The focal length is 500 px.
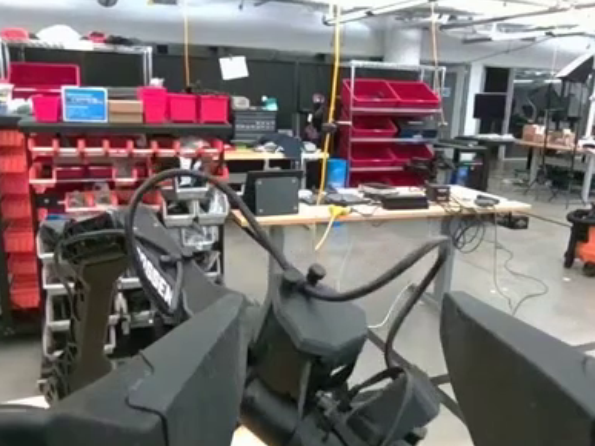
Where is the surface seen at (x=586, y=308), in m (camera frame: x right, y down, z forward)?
(2.025, 0.597, 3.434)

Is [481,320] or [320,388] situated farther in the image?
[320,388]

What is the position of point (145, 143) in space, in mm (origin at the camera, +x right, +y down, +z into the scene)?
(-710, -369, 2285)

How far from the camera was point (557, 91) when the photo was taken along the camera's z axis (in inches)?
228.94

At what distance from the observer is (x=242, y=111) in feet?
17.191

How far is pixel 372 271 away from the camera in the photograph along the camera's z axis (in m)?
3.927

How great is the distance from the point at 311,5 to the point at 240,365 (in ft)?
20.665

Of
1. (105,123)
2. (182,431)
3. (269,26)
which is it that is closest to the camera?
(182,431)

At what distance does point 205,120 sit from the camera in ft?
7.765

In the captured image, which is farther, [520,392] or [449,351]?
[449,351]

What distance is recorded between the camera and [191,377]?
0.067 metres

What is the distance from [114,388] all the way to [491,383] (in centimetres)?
5.9

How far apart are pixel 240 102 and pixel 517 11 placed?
3436mm

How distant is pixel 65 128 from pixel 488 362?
2232 millimetres

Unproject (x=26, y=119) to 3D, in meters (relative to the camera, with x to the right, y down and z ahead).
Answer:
(-1.186, -0.455, 2.128)

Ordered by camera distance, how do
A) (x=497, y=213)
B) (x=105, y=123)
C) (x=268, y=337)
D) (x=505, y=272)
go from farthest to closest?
(x=505, y=272) → (x=497, y=213) → (x=105, y=123) → (x=268, y=337)

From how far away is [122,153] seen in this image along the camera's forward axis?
2.196 m

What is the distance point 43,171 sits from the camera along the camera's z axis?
6.898 feet

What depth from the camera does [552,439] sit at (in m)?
0.066

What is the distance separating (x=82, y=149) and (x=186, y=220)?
578 millimetres

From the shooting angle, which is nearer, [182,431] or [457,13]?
[182,431]

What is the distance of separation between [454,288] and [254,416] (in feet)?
11.659

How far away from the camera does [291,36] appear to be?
586.0cm
